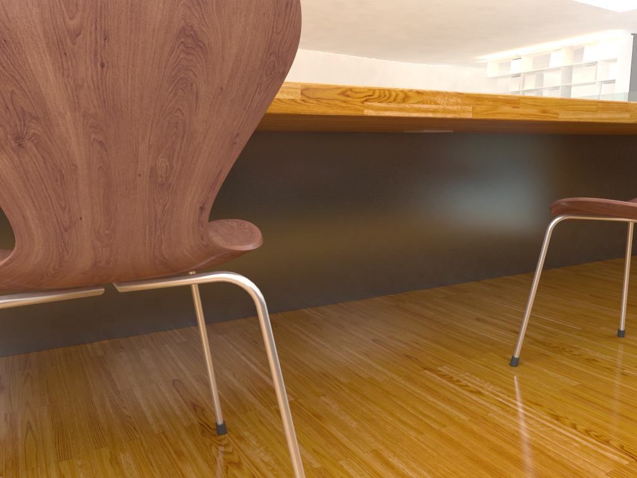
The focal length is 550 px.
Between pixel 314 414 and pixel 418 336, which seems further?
pixel 418 336

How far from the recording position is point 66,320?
143 centimetres

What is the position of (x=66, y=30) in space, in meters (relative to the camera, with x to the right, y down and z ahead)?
(-0.21, -0.18, 0.47)

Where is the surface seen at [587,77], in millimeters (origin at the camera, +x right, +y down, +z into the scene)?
(4607, -2764, 9446)

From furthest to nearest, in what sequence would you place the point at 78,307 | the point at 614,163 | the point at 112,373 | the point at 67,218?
the point at 614,163, the point at 78,307, the point at 112,373, the point at 67,218

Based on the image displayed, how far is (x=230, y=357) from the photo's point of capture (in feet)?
4.44

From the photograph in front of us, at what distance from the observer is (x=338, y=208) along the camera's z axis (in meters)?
1.78

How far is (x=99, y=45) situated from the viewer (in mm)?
483

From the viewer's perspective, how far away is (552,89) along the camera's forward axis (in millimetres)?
10197

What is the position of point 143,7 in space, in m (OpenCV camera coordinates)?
(-0.16, -0.21, 0.49)

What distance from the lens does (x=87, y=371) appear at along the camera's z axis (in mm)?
1271

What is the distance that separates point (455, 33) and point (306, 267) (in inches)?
338

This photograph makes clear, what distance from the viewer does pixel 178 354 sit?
138cm

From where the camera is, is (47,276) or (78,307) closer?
(47,276)

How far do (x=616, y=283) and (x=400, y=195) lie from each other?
0.91m

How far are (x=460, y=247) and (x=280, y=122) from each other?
1.13 meters

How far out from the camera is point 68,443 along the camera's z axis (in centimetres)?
96

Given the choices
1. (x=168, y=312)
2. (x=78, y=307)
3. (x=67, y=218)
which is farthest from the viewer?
(x=168, y=312)

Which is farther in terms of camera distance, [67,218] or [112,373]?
[112,373]

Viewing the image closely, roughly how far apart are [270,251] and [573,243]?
142 centimetres

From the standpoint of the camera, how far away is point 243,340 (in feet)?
4.83

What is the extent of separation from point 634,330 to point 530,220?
756 millimetres

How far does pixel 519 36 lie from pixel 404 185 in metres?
8.49
